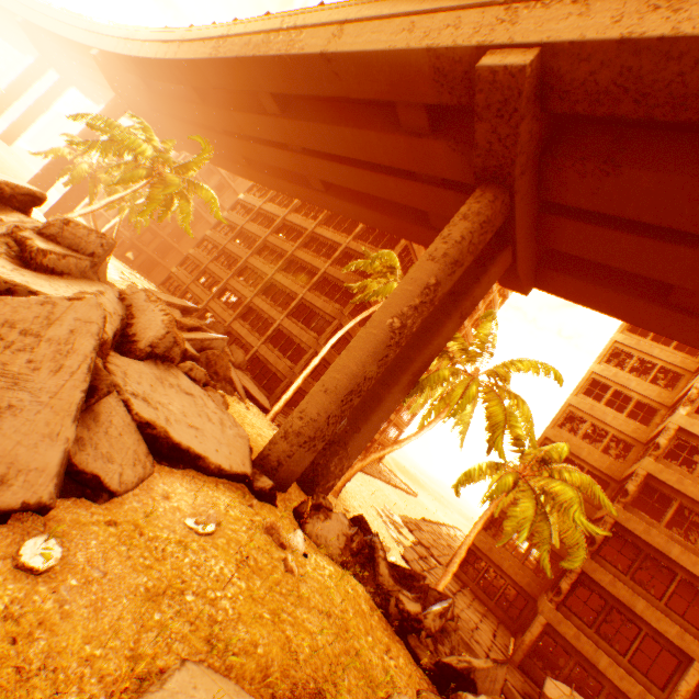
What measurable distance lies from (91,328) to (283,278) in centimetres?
2764

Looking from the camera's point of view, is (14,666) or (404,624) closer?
(14,666)

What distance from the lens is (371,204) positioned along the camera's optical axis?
81.0 feet

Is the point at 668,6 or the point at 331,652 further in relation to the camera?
the point at 668,6

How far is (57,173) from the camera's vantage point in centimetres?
3815

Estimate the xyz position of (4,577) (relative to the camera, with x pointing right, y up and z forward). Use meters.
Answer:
(-3.93, -2.60, 4.01)

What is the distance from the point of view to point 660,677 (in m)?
24.4

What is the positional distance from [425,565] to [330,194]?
26204 mm

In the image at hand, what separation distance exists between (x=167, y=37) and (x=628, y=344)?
42596 mm

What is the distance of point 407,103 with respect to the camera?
15.0 m

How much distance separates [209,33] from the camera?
2388 cm

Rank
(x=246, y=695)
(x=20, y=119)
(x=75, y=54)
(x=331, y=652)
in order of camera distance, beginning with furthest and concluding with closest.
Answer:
(x=20, y=119) → (x=75, y=54) → (x=331, y=652) → (x=246, y=695)

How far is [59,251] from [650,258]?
1878 cm

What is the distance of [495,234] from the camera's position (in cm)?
1522

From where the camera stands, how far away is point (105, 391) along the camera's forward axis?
633cm

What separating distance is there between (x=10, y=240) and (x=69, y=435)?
22.3 ft

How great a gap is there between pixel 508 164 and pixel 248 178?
31.7 metres

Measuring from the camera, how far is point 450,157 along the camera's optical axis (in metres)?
15.5

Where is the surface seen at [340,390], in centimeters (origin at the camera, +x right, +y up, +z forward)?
(-29, -137, 1183)

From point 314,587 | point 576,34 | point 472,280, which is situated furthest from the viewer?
point 472,280

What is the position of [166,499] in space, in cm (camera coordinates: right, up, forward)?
(-366, -301, 703)

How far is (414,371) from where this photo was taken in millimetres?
14595

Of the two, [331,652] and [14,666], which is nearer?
[14,666]
